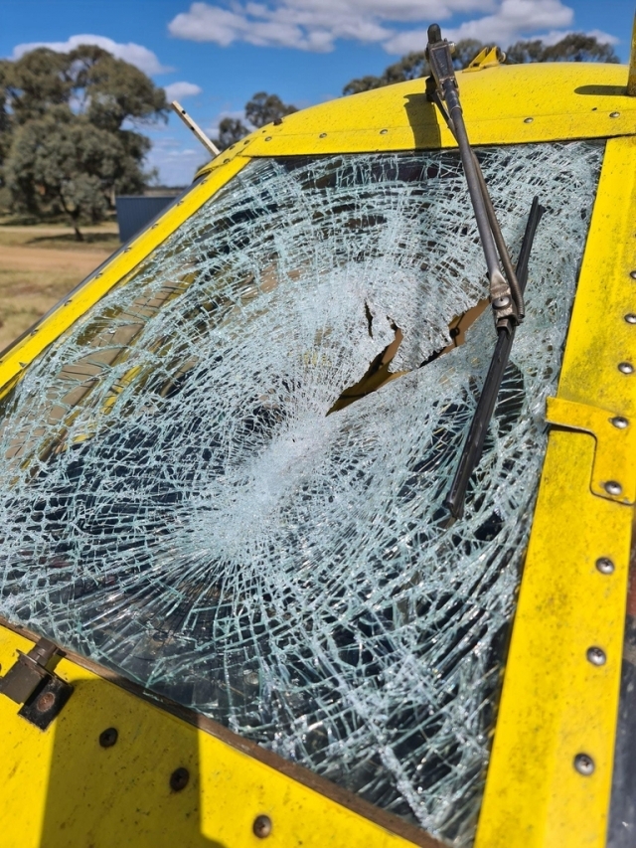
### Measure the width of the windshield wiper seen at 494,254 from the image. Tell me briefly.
roughly 3.6 cm

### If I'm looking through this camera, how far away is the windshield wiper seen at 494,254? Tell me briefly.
Close to 69.8 cm.

